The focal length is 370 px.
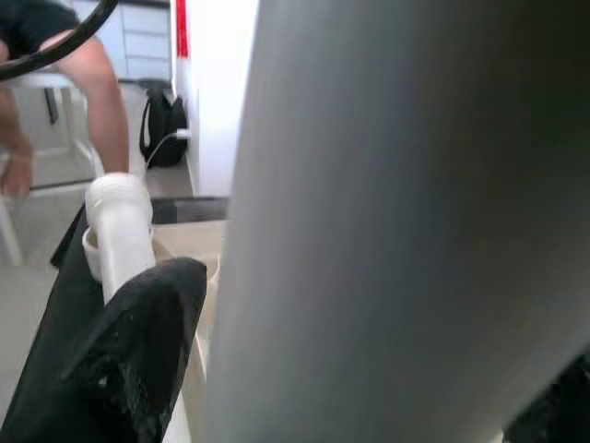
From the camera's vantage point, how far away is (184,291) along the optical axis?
0.09 meters

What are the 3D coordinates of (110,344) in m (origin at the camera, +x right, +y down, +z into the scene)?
(-0.031, 0.022, 0.064)

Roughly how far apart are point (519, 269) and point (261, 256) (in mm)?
40

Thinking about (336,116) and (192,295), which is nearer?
(336,116)

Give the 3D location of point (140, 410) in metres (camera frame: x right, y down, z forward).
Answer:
(-0.026, 0.033, 0.064)

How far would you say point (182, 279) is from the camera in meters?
0.09

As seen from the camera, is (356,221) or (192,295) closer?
(356,221)

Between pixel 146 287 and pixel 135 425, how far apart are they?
0.083 ft

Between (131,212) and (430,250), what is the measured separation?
27.4 cm

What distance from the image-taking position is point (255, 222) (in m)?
0.07

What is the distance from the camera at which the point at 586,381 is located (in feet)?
0.20

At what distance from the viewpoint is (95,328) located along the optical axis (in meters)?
0.07

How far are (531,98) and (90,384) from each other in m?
0.07

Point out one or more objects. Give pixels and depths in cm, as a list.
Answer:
- tube (396, 231): 5.0 cm

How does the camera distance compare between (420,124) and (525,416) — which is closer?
(420,124)

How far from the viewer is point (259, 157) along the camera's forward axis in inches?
2.54

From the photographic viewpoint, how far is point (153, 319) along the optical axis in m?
0.07

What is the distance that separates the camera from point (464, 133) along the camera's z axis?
0.04 metres
